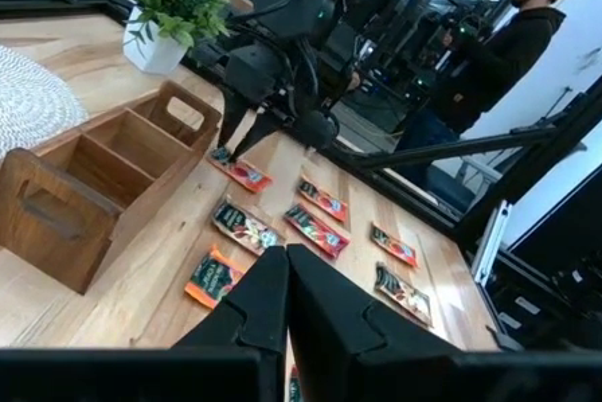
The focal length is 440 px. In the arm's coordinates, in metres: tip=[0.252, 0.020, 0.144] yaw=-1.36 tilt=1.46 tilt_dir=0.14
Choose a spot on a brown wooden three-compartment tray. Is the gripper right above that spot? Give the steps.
Brown wooden three-compartment tray: pixel (77, 191)
Spot straight below the gripper: below the picture
Offset right in the picture ≈ -0.067 m
Offset up in the picture ≈ 0.124 m
Picture right, in the arm's axes = (cos(yaw), sin(yaw)) = (cos(-1.36), sin(-1.36)) = (0.209, -0.978)
Picture up, in the arm's axes = (-sin(yaw), cos(yaw)) = (0.978, 0.209)
Move = offset right * picture right + offset up * picture up = -0.067 * (0.209, -0.978) + 0.124 * (0.978, 0.209) = (0.107, 0.091) m
Goal = tip + move = (0.252, 0.020) + (0.107, 0.091) = (0.359, 0.111) m
Length of the move = sqrt(0.107^2 + 0.091^2) = 0.140 m
Lined up (within 0.02 m)? 0.140 >= 0.02, so no
